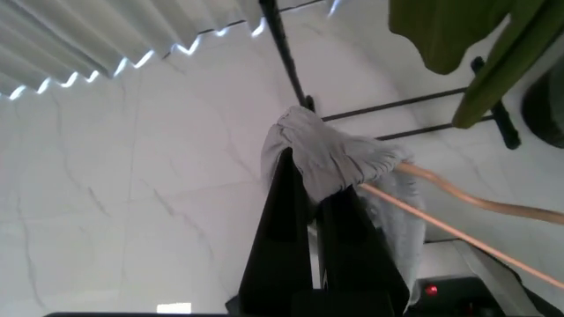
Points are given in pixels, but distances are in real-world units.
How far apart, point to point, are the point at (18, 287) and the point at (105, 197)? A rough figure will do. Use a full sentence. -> The distance from the point at (18, 287) to the point at (105, 197) is 2 feet.
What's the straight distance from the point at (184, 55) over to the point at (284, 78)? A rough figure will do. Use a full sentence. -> The segment joining the point at (184, 55) and the point at (284, 78) has a length of 2 feet.
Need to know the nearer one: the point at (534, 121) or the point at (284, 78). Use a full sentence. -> Of the point at (534, 121) and the point at (284, 78), the camera is closer to the point at (534, 121).
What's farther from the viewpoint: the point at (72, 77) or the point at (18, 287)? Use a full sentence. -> From the camera's viewpoint, the farther of the point at (72, 77) and the point at (18, 287) is the point at (72, 77).
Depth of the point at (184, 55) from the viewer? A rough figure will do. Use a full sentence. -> The image puts the point at (184, 55) at a depth of 5 feet.
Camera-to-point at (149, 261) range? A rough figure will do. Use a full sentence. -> From where the picture was taken, the point at (149, 261) is about 4 feet away.
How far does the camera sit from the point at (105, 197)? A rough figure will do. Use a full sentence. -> The image puts the point at (105, 197) at a depth of 5 feet.
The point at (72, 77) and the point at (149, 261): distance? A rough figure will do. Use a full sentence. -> Measured point to point, the point at (72, 77) and the point at (149, 261) are 4 feet apart.
